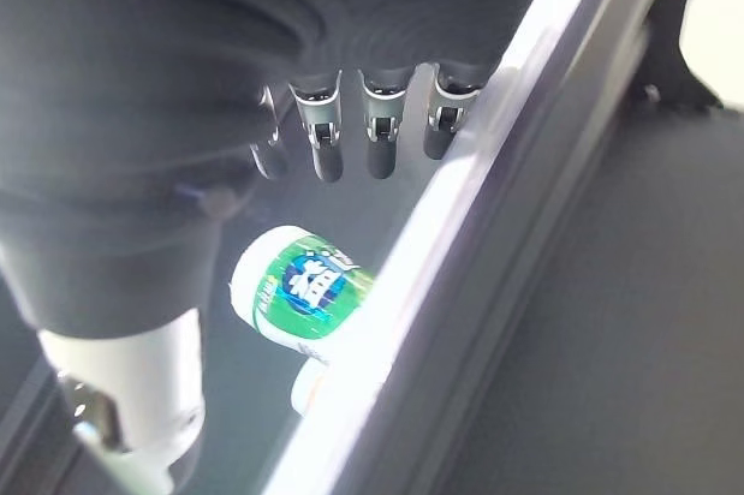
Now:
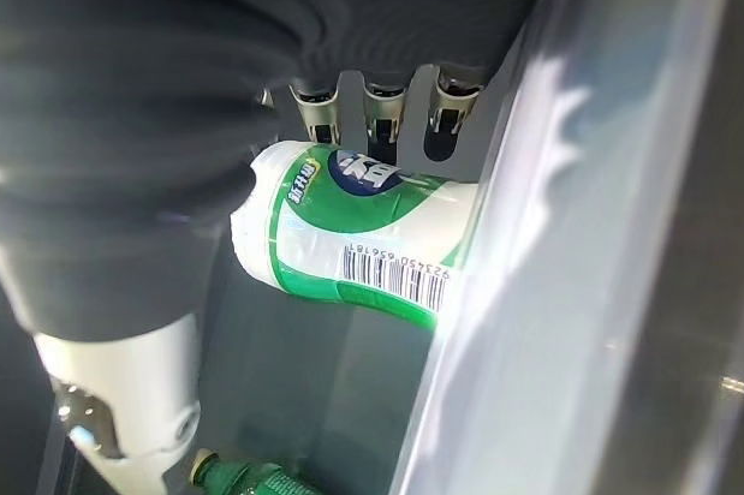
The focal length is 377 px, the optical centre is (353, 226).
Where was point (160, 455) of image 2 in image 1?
on the gripper
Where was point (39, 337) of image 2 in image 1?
on the gripper
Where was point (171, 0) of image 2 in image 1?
on the gripper
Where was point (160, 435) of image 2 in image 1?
on the gripper
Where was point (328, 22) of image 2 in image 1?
on the gripper
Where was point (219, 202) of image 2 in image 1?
on the gripper
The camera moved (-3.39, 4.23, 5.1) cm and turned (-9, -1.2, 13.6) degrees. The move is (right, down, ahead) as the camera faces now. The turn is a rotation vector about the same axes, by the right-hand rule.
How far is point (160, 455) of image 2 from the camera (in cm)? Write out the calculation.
Same point in image 1: it moves with the camera, so can't triangulate
Depth ≈ 7.1 cm
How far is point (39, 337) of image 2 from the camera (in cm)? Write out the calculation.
Same point in image 1: it moves with the camera, so can't triangulate
Depth ≈ 6.2 cm
